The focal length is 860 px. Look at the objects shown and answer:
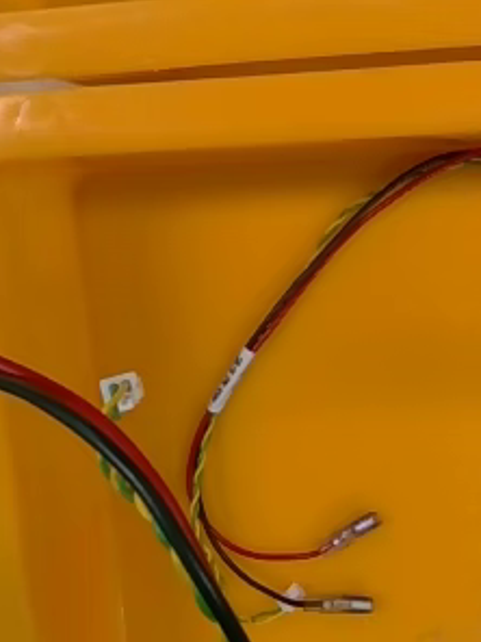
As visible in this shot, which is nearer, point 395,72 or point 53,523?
point 395,72

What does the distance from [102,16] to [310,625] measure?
20.1cm

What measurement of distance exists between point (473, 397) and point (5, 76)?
16.3cm

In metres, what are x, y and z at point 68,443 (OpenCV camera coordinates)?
(-0.051, 0.036, 0.254)

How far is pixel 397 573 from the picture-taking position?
27.7 cm

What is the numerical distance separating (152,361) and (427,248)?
0.302ft

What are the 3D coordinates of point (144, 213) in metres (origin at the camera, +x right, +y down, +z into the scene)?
(-0.029, -0.033, 0.263)

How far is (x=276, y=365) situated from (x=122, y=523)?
7.6 cm

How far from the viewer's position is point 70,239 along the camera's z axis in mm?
262

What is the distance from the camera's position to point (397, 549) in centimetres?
27.6

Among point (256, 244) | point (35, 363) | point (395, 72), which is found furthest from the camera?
point (256, 244)

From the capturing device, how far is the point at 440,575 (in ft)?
0.904

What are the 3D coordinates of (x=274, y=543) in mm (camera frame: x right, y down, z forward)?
(11, 73, 280)

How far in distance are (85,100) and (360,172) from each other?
92 millimetres

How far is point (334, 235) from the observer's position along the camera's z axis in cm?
25.7

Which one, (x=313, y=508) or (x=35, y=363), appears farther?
(x=313, y=508)

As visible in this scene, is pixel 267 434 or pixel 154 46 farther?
pixel 267 434

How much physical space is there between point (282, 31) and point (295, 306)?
0.097 metres

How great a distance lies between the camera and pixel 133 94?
0.193 metres

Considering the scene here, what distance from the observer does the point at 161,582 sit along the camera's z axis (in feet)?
0.943

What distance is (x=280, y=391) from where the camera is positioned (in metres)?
0.269

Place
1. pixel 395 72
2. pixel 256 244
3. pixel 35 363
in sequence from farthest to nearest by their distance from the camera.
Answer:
pixel 256 244 → pixel 35 363 → pixel 395 72

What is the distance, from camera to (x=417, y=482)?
270 mm
